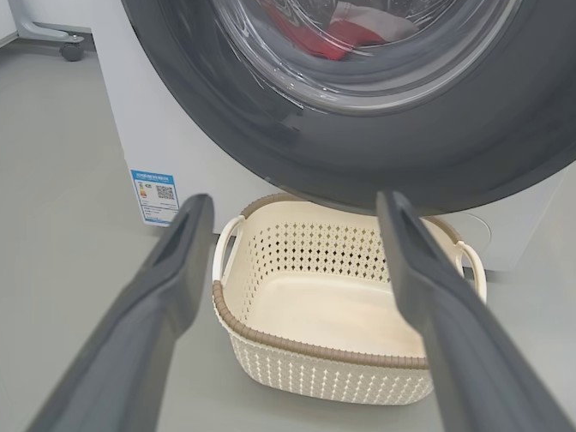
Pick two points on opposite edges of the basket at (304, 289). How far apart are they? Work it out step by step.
Actual size: about 25.2 cm
Edges: (271, 197), (346, 401)
Size in the image = sqrt((346 - 271)^2 + (401 - 197)^2) = 217 px
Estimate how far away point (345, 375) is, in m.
0.425
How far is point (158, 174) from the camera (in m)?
0.616
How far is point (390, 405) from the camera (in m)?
0.471
